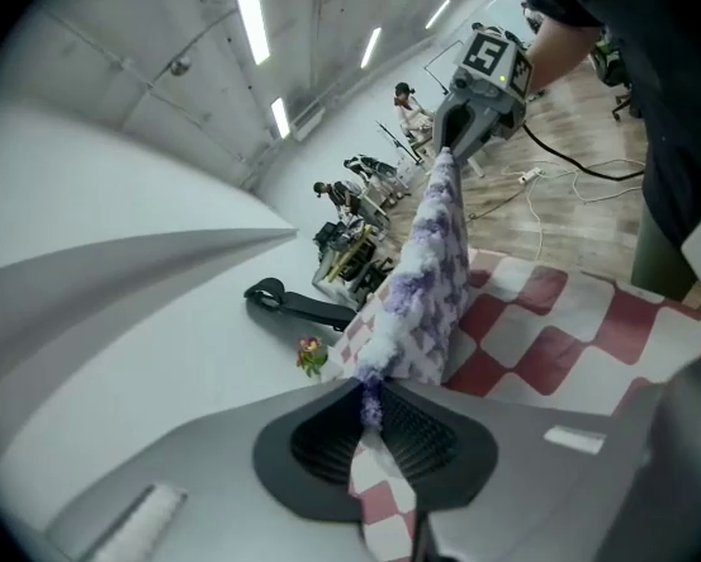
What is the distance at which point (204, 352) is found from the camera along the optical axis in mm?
466

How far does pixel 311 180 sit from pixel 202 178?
2850 mm

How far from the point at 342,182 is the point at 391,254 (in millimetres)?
1621

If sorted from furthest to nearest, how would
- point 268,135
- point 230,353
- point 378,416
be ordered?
point 268,135, point 230,353, point 378,416

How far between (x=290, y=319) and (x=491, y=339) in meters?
0.95

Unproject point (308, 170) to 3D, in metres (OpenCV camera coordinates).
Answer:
(-1.026, -2.625, 4.170)

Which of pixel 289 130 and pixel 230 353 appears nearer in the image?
pixel 230 353

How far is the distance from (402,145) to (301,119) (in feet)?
8.28

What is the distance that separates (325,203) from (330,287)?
9.275ft

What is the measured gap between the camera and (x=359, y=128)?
4010 millimetres

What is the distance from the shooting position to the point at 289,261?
199.9 centimetres

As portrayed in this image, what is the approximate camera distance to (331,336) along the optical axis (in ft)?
3.73

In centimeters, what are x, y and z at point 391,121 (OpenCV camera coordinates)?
(96.2, -410.4, 397.4)

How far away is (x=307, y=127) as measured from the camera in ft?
12.36

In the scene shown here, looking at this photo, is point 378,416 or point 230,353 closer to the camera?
point 378,416

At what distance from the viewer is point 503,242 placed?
3.828 feet

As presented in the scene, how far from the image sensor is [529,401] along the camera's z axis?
0.15 meters

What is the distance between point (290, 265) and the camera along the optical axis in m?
1.91

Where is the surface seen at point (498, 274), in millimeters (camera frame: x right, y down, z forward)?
(280, -13, 301)

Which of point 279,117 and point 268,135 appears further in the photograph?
point 268,135

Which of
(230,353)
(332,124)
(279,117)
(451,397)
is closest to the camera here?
(451,397)

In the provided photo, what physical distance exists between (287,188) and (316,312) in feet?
14.21

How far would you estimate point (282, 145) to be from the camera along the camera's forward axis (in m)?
3.90
